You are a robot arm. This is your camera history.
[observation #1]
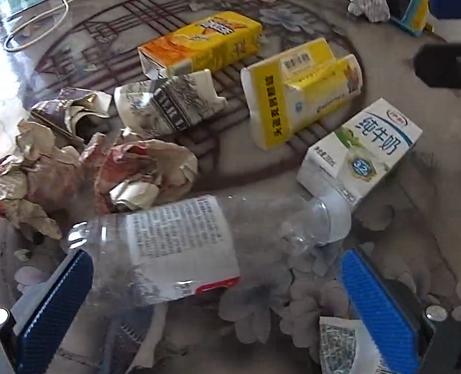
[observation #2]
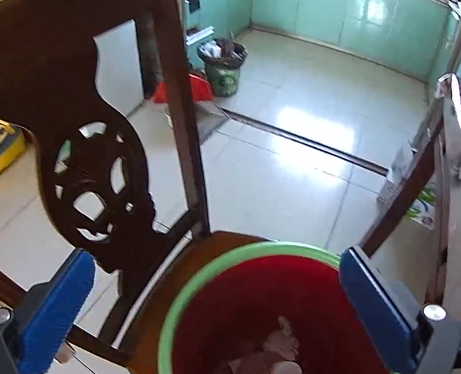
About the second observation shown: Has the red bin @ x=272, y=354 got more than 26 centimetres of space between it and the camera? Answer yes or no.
yes
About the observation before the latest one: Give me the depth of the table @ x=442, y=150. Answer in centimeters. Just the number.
26.5
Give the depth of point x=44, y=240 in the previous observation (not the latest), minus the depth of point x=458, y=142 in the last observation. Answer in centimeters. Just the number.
-17.9
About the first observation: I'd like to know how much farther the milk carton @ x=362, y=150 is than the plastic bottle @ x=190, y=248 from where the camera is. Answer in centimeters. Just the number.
6.1
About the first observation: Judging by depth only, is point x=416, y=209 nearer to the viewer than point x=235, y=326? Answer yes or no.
no
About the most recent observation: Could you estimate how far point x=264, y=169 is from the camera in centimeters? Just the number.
136.3
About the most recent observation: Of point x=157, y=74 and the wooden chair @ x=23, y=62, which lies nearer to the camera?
wooden chair @ x=23, y=62
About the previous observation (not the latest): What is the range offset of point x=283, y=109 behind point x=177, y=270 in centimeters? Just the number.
9.4
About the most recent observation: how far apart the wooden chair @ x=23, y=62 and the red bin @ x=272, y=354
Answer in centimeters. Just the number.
51.1
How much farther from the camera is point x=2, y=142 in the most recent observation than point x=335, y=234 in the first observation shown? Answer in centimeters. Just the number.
100.4
